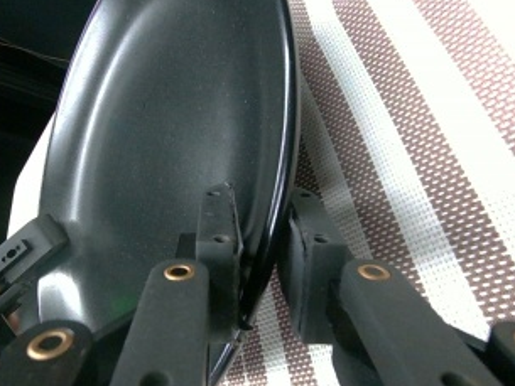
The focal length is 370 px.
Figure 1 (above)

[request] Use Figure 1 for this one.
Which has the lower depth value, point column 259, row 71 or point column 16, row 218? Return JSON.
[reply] {"answer": "point column 259, row 71"}
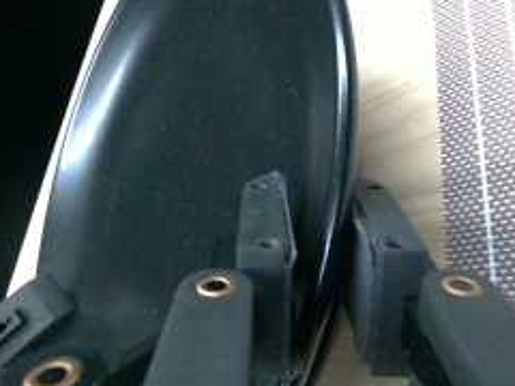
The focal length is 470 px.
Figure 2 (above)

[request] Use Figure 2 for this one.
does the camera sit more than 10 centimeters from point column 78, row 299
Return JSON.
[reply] {"answer": true}
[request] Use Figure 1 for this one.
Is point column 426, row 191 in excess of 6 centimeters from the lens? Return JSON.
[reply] {"answer": true}
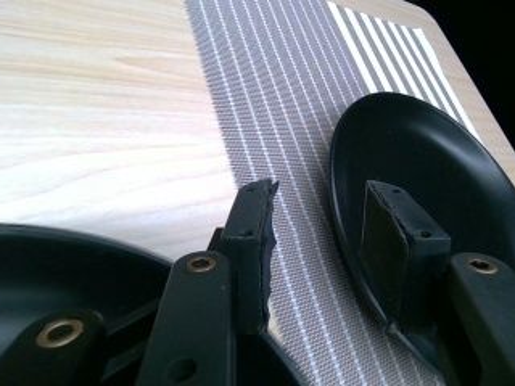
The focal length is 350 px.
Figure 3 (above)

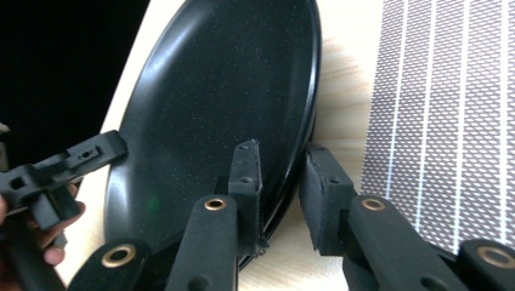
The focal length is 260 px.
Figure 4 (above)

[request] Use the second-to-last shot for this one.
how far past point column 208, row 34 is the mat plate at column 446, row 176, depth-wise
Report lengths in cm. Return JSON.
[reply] {"answer_cm": 4.1}
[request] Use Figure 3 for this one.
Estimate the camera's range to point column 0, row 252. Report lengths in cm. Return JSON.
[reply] {"answer_cm": 10.8}
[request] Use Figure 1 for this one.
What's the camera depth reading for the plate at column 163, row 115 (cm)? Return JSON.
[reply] {"answer_cm": 18.7}
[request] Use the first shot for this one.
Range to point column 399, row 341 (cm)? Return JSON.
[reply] {"answer_cm": 5.4}
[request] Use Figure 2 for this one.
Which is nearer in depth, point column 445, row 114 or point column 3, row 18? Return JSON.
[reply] {"answer": "point column 445, row 114"}
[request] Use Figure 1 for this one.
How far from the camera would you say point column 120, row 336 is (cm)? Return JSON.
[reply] {"answer_cm": 6.6}
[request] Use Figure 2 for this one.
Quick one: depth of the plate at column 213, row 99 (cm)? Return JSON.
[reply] {"answer_cm": 18.5}
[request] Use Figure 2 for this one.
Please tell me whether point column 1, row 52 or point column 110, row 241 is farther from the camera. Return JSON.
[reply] {"answer": "point column 1, row 52"}
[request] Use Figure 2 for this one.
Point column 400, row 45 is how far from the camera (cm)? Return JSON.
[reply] {"answer_cm": 17.5}
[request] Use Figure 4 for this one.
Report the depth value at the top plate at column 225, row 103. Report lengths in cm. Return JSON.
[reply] {"answer_cm": 18.6}
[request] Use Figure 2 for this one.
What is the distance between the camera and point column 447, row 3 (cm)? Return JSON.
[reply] {"answer_cm": 16.3}
